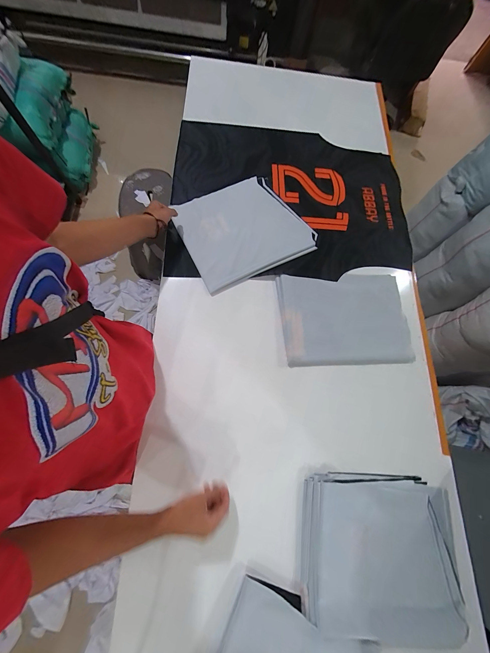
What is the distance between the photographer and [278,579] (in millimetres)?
512

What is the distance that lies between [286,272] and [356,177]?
531 millimetres

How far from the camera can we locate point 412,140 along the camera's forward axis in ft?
6.56

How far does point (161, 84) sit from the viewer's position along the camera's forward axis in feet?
6.67

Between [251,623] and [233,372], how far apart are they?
0.51 metres

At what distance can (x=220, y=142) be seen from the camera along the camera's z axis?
0.81m

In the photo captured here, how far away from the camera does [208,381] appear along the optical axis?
2.146 ft

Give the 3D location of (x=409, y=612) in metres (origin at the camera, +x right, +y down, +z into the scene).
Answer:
(0.335, 0.584, 0.485)

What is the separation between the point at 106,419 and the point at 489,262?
144.4cm

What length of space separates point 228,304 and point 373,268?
18.79 inches

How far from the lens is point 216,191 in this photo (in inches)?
31.51

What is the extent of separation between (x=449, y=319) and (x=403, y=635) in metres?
1.15

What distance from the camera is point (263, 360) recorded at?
65.7cm

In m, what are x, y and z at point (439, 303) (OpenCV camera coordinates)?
(0.998, -0.120, 1.220)

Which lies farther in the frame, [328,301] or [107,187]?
[107,187]

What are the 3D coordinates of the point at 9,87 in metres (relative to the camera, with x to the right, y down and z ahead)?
(-1.192, -1.209, 1.203)

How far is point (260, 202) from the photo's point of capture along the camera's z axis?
0.80 m

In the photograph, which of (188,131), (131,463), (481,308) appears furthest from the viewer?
(481,308)

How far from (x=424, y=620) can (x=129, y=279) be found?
1744mm

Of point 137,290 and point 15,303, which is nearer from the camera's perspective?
point 15,303

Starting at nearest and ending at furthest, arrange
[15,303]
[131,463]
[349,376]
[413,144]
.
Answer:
[15,303] → [131,463] → [349,376] → [413,144]

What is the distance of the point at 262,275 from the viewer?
2.326 feet

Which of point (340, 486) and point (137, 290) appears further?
point (137, 290)
